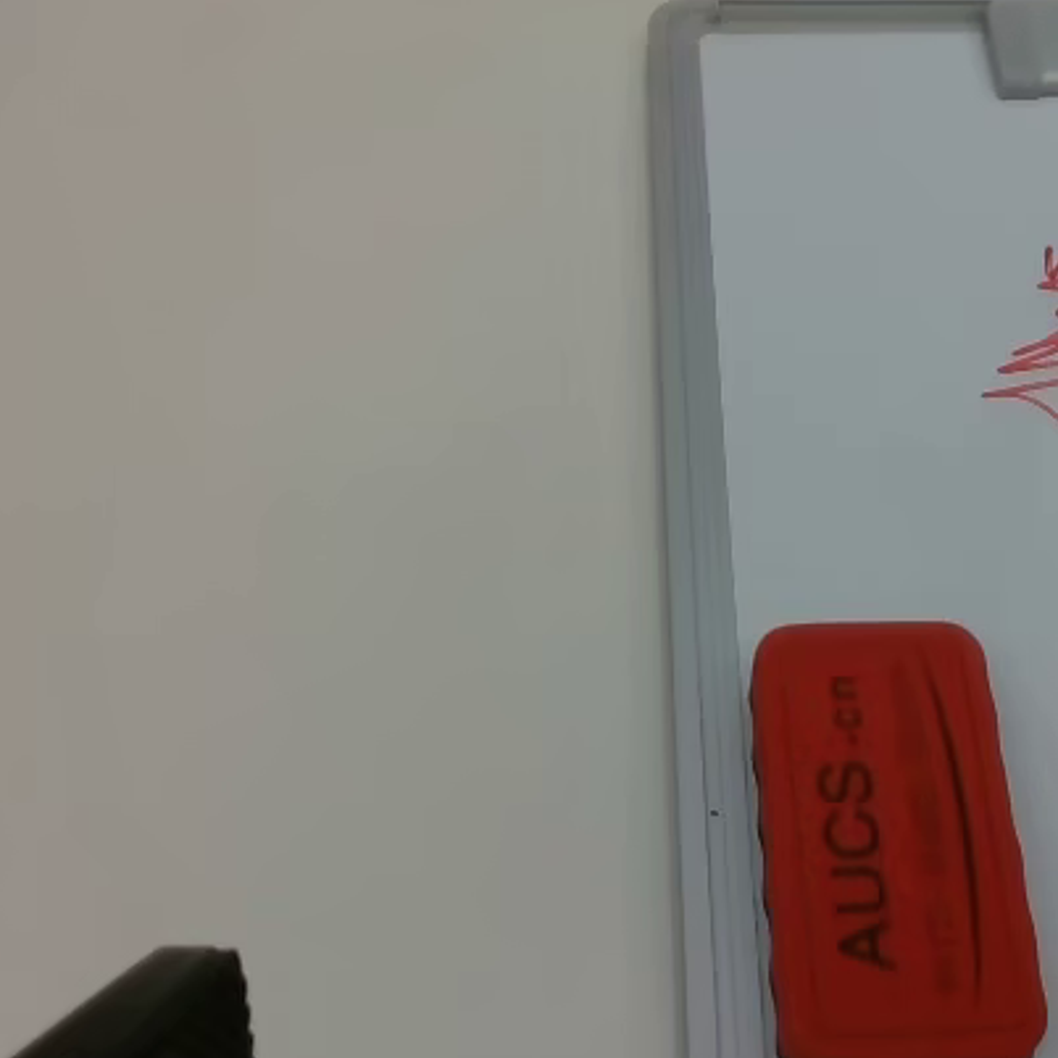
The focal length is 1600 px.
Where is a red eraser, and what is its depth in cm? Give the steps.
Pixel: (896, 888)
Opposite edges: (768, 866), (1017, 845)
Size in the image = √((1017 − 768)² + (866 − 845)²) = 250 px
True size ≈ 5.8 cm
Distance from the camera = focal length × true size ÷ size in the image = 1600 × 5.8 ÷ 250 = 37.1 cm
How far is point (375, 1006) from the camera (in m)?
0.36
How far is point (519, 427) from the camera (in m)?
0.46
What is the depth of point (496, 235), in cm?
51.0
